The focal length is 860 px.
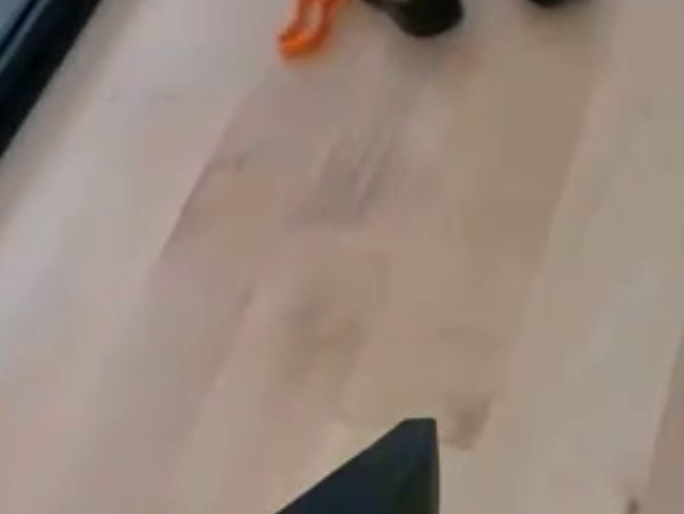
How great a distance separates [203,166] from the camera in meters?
0.339

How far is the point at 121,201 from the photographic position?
35.0 centimetres

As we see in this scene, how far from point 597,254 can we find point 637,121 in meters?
0.049

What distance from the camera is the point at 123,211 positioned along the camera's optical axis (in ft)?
1.136

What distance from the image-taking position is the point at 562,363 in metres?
0.229

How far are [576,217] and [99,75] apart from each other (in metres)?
0.238

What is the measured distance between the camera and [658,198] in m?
0.242

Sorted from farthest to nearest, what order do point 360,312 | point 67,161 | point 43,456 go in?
1. point 67,161
2. point 43,456
3. point 360,312

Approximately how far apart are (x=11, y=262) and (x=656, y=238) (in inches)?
9.73

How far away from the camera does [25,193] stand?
0.380 metres

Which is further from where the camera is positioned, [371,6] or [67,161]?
[67,161]

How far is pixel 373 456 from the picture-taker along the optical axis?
0.091 m

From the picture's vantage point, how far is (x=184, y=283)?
310 mm

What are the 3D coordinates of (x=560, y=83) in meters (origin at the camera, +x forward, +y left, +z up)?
(0.282, -0.072, 0.057)

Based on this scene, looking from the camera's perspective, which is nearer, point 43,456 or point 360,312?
point 360,312

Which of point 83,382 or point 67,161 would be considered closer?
point 83,382

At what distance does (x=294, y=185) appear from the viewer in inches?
12.28

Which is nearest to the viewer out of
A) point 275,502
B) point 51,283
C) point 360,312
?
point 275,502

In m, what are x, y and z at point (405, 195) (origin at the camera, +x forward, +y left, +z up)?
(0.287, -0.022, 0.020)

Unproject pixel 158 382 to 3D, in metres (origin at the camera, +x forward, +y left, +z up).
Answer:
(0.292, 0.058, -0.041)

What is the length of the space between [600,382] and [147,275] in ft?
0.560

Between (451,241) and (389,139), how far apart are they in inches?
2.08

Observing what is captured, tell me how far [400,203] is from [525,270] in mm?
54
